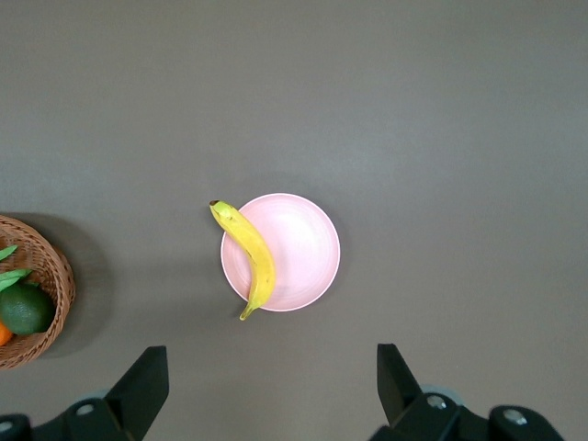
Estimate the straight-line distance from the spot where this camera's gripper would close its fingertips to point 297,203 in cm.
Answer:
44.1

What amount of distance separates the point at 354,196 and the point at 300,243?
12.1cm

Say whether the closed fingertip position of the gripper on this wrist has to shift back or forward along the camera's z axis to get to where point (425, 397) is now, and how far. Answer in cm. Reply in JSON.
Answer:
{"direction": "back", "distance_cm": 5.7}

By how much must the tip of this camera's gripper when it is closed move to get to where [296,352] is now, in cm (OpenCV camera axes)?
(1.1, 17.0, 46.1)

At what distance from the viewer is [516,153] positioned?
611 millimetres

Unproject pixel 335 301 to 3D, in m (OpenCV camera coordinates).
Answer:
(0.069, 0.139, 0.620)

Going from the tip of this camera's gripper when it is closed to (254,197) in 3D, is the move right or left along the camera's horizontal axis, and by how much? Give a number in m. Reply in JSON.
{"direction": "left", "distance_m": 0.061}

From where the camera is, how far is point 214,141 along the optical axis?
60.0cm

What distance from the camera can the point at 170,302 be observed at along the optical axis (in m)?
0.615

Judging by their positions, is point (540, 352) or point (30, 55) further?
point (540, 352)

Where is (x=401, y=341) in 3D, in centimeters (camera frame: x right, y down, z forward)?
(18.5, 21.1, 62.7)

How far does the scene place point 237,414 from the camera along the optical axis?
0.629 meters

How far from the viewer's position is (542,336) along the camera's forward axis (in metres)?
0.631

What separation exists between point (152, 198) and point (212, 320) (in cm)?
23.3

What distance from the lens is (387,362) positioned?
0.431ft

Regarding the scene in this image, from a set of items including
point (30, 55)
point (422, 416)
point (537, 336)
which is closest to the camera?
point (422, 416)

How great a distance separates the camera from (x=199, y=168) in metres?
0.602

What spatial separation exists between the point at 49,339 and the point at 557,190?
2.867 ft

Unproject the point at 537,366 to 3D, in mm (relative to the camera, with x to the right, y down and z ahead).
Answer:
(436, 260, 635)

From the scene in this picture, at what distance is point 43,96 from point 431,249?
708 mm

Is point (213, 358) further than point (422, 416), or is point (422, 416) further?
point (213, 358)

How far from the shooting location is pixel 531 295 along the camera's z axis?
626 mm

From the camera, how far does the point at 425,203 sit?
2.011ft

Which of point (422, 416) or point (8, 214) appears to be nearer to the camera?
point (422, 416)

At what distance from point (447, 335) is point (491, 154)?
326 mm

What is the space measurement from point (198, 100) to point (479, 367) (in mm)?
678

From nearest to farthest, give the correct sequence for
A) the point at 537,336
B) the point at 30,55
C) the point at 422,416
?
1. the point at 422,416
2. the point at 30,55
3. the point at 537,336
